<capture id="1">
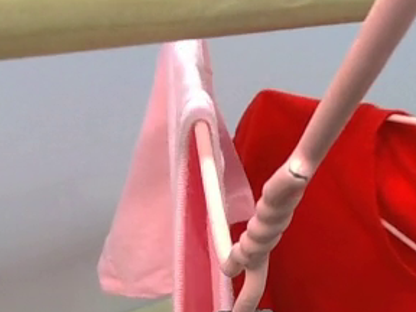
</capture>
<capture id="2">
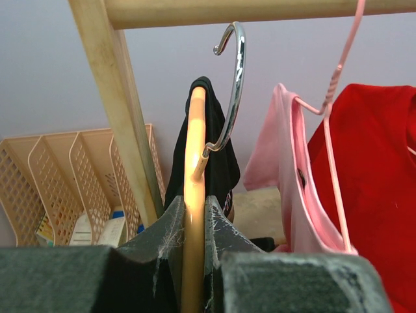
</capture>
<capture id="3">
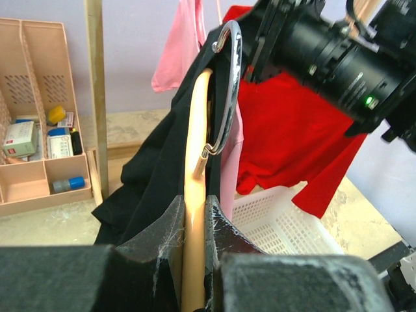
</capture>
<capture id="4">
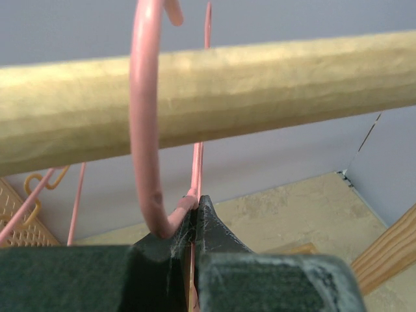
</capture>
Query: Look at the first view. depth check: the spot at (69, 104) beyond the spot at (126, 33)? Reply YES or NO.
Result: YES
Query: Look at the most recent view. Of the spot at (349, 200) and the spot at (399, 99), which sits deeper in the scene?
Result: spot at (349, 200)
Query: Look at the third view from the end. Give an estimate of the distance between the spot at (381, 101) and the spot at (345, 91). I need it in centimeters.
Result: 7.4
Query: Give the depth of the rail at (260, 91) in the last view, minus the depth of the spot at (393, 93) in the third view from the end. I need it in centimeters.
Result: -26.8
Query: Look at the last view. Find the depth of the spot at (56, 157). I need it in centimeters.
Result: 6.4
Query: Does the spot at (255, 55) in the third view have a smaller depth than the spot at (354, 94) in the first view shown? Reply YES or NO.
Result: NO
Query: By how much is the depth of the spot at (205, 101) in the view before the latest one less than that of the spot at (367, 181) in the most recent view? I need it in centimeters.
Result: 58.6
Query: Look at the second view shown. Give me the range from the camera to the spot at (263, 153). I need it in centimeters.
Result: 48.4
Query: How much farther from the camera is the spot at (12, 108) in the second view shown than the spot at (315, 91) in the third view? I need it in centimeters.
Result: 27.7
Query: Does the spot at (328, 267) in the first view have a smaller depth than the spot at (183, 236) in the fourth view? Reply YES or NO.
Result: NO
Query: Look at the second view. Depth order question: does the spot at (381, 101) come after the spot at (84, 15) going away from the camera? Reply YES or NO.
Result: YES
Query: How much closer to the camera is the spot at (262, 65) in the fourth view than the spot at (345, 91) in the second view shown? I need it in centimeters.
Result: 35.1
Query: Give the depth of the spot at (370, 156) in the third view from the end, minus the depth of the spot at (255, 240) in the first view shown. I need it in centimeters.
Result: 27.9
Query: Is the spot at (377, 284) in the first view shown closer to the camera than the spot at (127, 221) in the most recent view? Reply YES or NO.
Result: YES
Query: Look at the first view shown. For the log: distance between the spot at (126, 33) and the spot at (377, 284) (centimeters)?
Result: 31.4
